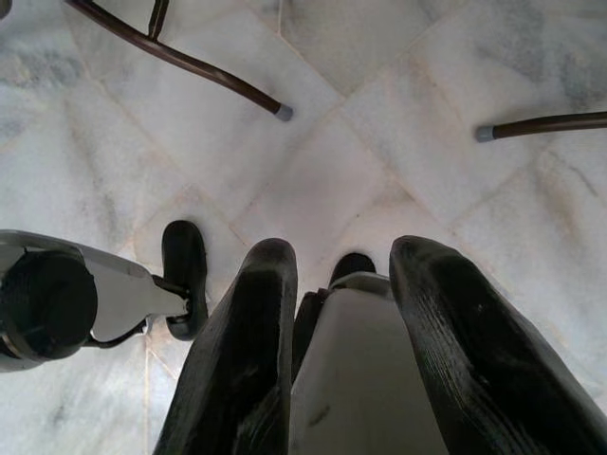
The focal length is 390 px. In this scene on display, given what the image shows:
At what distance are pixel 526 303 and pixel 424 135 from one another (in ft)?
1.020

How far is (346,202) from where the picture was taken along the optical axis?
0.633m

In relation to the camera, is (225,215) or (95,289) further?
(225,215)

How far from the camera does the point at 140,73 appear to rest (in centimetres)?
68.8

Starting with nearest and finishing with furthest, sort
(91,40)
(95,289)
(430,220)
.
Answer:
(95,289) < (430,220) < (91,40)

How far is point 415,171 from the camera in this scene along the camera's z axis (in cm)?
62.7

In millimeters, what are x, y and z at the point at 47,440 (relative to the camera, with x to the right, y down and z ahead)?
(-438, 370, 659)

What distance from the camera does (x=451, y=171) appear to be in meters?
0.622

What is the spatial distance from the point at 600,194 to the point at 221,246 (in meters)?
0.612

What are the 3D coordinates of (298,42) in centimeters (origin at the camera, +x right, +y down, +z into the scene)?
(-0.9, -31.7, 66.5)

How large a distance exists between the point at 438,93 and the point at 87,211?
639mm

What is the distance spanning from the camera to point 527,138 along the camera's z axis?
0.618m

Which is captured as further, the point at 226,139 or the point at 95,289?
the point at 226,139

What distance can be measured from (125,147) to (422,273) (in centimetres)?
70.7

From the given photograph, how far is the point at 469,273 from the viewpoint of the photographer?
7.2 cm

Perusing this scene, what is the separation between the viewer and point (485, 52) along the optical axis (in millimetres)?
637

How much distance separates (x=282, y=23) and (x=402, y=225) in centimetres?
40.9

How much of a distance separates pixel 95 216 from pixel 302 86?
0.428 metres

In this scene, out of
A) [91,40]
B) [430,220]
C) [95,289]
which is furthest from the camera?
[91,40]

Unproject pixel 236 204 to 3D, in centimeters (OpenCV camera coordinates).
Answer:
(-11.3, -3.4, 65.1)

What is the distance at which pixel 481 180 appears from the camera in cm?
61.7

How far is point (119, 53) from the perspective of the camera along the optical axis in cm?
69.6
